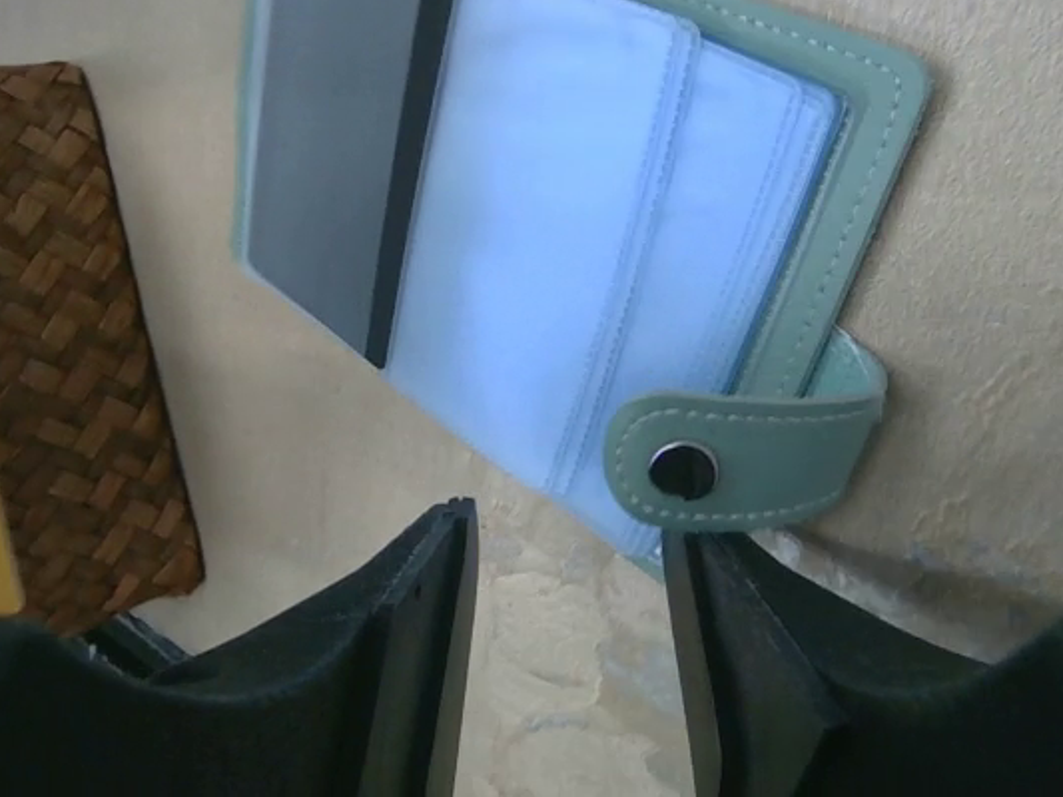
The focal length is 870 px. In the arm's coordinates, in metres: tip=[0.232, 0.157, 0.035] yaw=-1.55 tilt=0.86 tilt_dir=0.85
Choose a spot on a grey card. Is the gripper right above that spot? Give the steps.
Grey card: pixel (359, 0)
Spot straight below the gripper: (666, 492)
Error right in the picture ≈ -0.062 m
Error up in the picture ≈ 0.094 m
Picture right, in the arm's axes = (cos(yaw), sin(yaw)) = (cos(-1.55), sin(-1.55)) = (0.021, -1.000)
Picture up, in the arm's axes = (-sin(yaw), cos(yaw)) = (1.000, 0.021)
Move = error right × picture right + error up × picture up = -0.062 × (0.021, -1.000) + 0.094 × (1.000, 0.021) = (0.093, 0.064) m
Goal = tip + move = (0.232, 0.157) + (0.093, 0.064) = (0.325, 0.221) m
Length of the move = √(0.093² + 0.064²) = 0.113 m
Lined up (within 0.02 m)? 0.113 ≥ 0.02, so no
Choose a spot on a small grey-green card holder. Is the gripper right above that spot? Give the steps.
Small grey-green card holder: pixel (724, 463)
Spot straight below the gripper: (666, 492)
Error right in the picture ≈ 0.028 m
Error up in the picture ≈ 0.019 m
Picture right, in the arm's axes = (cos(yaw), sin(yaw)) = (cos(-1.55), sin(-1.55)) = (0.021, -1.000)
Picture up, in the arm's axes = (-sin(yaw), cos(yaw)) = (1.000, 0.021)
Move = error right × picture right + error up × picture up = 0.028 × (0.021, -1.000) + 0.019 × (1.000, 0.021) = (0.020, -0.028) m
Goal = tip + move = (0.232, 0.157) + (0.020, -0.028) = (0.252, 0.129) m
Length of the move = √(0.020² + (-0.028)²) = 0.034 m
Lined up (within 0.02 m)? 0.034 ≥ 0.02, so no
